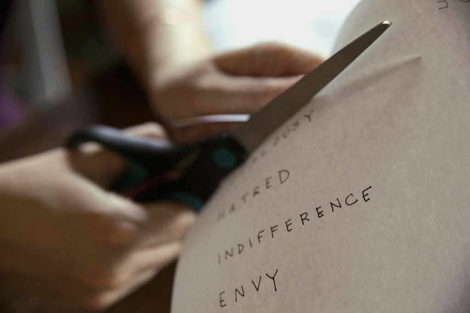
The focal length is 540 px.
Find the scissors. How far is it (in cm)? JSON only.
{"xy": [220, 145], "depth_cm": 28.3}
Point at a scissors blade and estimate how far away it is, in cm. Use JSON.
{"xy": [300, 92], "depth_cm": 24.2}
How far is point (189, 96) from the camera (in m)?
0.347
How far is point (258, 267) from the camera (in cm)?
21.7
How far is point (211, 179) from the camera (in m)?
0.301
